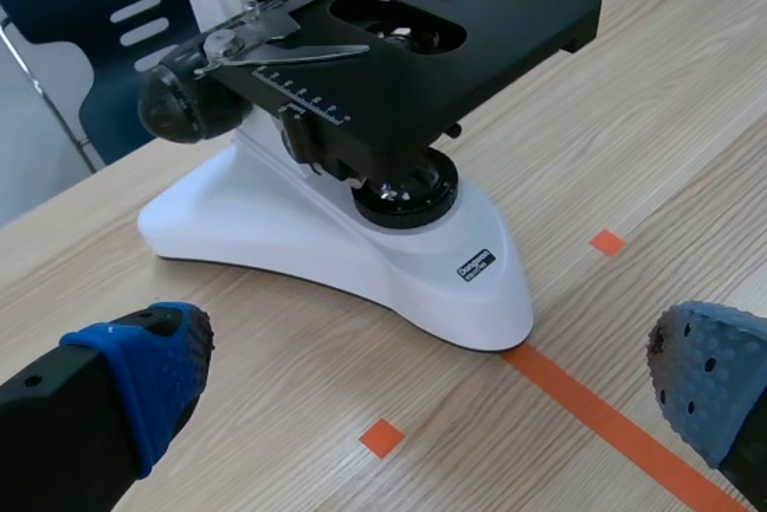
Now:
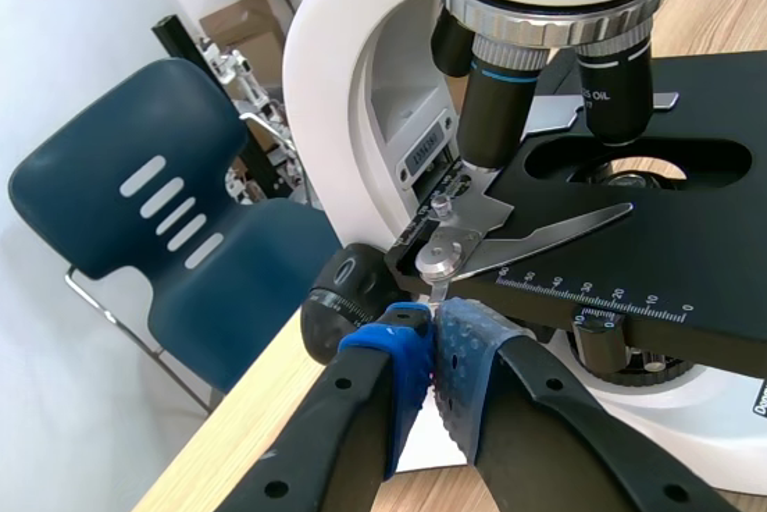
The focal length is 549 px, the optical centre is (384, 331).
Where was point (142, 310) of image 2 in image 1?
[78, 97]
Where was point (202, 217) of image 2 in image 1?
[164, 22]
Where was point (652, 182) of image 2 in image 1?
[413, 46]
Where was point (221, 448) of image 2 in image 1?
[80, 210]
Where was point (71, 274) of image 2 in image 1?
[5, 27]
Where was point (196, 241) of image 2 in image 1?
[152, 45]
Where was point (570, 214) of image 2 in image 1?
[329, 43]
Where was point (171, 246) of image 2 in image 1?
[124, 40]
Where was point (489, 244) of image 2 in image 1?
[266, 47]
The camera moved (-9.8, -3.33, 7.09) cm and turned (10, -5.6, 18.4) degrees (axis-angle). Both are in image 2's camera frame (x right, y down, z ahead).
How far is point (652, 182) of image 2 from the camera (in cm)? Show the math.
Match in image 1: (413, 46)
Lens distortion: small
Without the rotation = (413, 46) rotated by (-10, 5.6, -18.4) degrees = (391, 153)
Disparity in x = 391 - 652 = -261 px
Pixels from centre = 391 - 384 = 7 px
Depth = (focal length · move right - pixels from centre · move ahead) / disparity = (549 · (-9.8) - 7 · 7.09) / (-261) = (-5380.2 - 49.63) / (-261) = -5429.83 / (-261) = 20.8 cm
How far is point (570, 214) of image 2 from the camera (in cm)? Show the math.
Match in image 1: (329, 43)
Lens distortion: small
Without the rotation = (329, 43) rotated by (-10, 5.6, -18.4) degrees = (317, 178)
Disparity in x = 317 - 570 = -253 px
Pixels from centre = 317 - 384 = -67 px
Depth = (focal length · move right - pixels from centre · move ahead) / disparity = (549 · (-9.8) - (-67) · 7.09) / (-253) = (-5380.2 - (-475.03)) / (-253) = -4905.17 / (-253) = 19.4 cm
